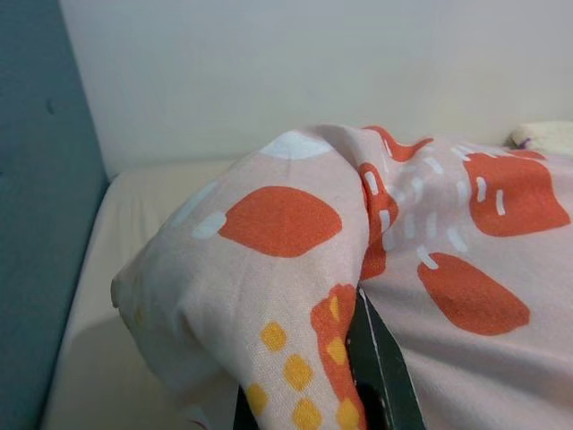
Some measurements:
Depth comparison between the point at (121, 202) and the point at (393, 182): which is farther? Answer in a sentence.
Answer: The point at (121, 202) is further.
camera to the point at (199, 291) distance pls
Answer in a sentence.
Answer: The camera is 7.2 centimeters from the point at (199, 291).
How far is the point at (344, 348) from the point at (228, 271)? Tell me briefly.
Answer: Just about 2.8 centimeters.
What's the distance to the point at (344, 348) from the camera position? Tell me briefly.
Answer: Approximately 7.2 centimeters.
